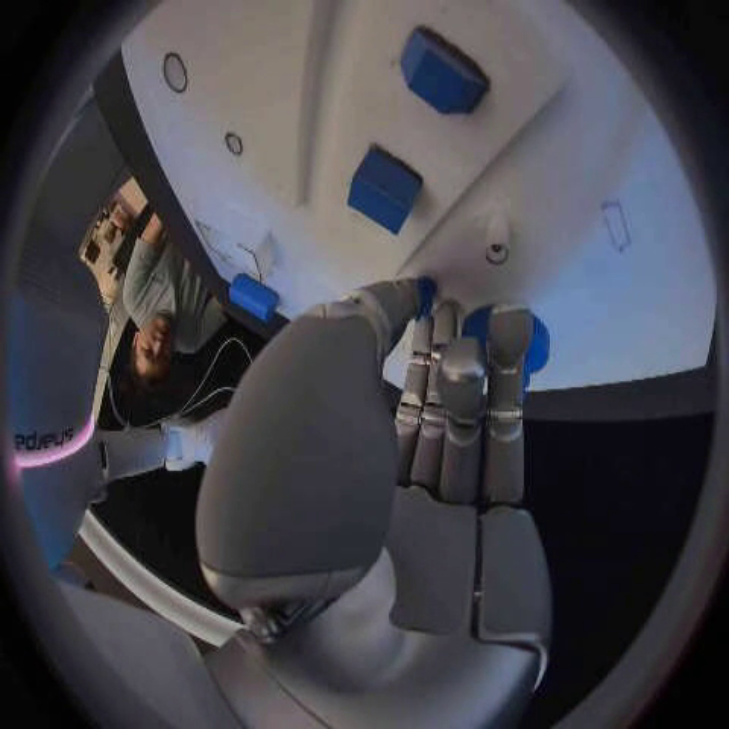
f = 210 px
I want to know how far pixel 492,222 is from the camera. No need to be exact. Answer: 7 centimetres
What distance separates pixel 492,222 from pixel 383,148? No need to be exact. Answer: 5 centimetres
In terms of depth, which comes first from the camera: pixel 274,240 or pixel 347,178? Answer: Pixel 347,178
